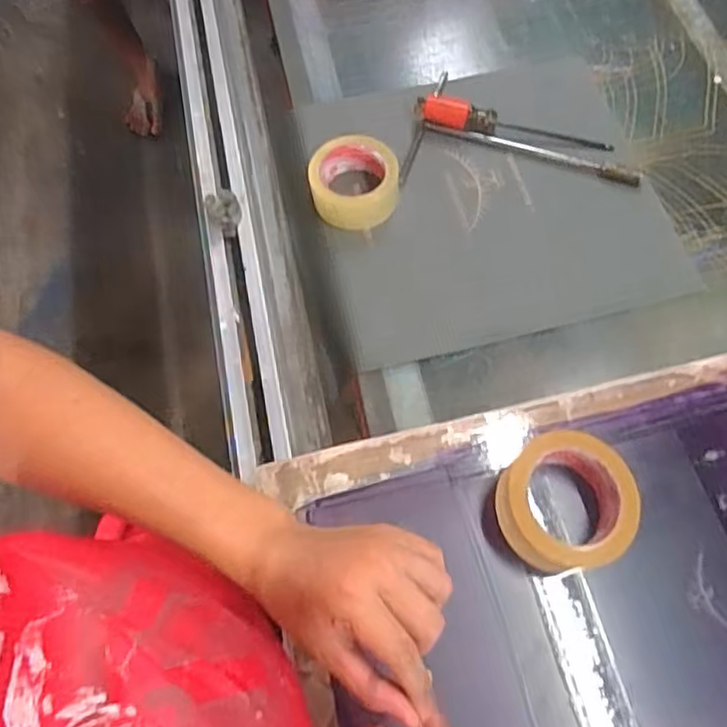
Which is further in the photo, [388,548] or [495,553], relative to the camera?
[495,553]

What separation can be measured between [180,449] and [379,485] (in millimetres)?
191

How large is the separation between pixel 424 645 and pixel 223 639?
0.376 feet

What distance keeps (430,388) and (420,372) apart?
0.020m

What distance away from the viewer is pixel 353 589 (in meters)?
0.380

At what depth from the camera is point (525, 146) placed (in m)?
0.749

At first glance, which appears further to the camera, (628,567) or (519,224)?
(519,224)

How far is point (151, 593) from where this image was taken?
370mm

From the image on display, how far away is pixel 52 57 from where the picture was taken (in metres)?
1.730

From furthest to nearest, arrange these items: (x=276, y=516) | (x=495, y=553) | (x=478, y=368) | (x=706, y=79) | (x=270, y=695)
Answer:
1. (x=706, y=79)
2. (x=478, y=368)
3. (x=495, y=553)
4. (x=276, y=516)
5. (x=270, y=695)

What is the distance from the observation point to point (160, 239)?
1.748m

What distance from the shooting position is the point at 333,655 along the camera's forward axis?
38.1 centimetres

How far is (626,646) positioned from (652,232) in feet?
1.438

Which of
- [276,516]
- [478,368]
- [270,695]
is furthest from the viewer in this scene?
[478,368]

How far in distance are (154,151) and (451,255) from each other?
1.282 metres

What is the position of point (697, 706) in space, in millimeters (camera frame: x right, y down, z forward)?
(259, 263, 495)

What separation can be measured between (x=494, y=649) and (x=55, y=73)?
1863 millimetres

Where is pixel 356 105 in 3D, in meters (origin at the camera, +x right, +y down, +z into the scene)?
(-0.008, -0.339, 0.794)

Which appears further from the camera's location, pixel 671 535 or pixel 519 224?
pixel 519 224

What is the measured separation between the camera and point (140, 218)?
175.9 centimetres

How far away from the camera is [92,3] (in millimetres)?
1661

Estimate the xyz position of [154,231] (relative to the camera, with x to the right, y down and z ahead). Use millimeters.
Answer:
(-575, -370, 1751)

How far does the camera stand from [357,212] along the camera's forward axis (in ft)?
2.345
